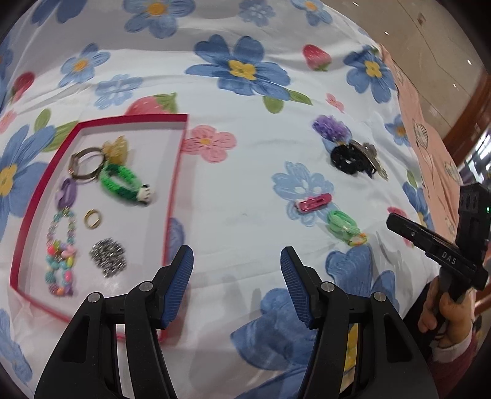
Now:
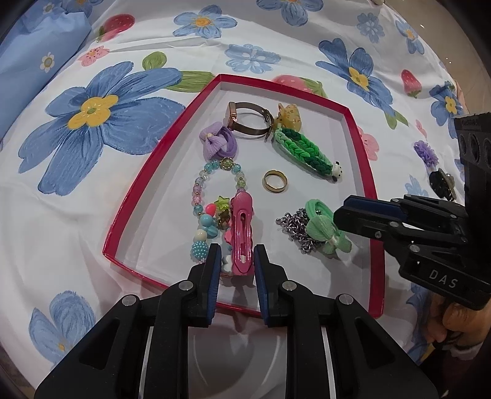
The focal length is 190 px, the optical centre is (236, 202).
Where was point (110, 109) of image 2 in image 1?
[13, 178]
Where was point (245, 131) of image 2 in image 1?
[81, 177]
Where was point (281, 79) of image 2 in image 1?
[134, 105]
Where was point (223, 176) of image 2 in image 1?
[62, 223]
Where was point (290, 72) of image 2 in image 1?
[147, 93]
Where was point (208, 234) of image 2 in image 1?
[52, 267]
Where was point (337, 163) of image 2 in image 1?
[145, 186]
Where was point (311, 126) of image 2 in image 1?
[144, 149]
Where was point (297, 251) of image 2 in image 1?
[101, 275]
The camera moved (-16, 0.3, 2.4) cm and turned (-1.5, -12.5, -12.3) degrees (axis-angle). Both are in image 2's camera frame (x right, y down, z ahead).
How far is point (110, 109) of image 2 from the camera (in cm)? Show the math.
Same point in image 1: (13, 178)
Lens distortion: too large to triangulate
Depth by eye ≈ 19.3 cm
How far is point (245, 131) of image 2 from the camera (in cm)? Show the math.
Same point in image 1: (81, 177)
Lens distortion: too large to triangulate
Depth by eye ≈ 20.1 cm
